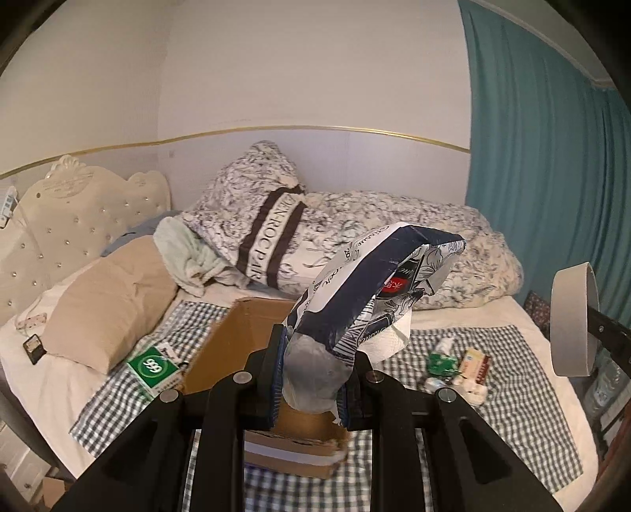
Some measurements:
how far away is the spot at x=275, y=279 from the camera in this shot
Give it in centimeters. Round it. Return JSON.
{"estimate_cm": 67}
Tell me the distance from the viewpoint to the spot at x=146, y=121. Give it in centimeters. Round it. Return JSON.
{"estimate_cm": 120}
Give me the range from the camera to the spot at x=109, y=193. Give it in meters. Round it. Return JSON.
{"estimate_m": 0.98}
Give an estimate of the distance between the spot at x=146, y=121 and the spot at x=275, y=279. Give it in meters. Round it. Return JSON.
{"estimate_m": 1.59}
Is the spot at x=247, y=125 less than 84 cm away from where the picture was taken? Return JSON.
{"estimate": false}
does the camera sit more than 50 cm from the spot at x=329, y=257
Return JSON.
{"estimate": true}
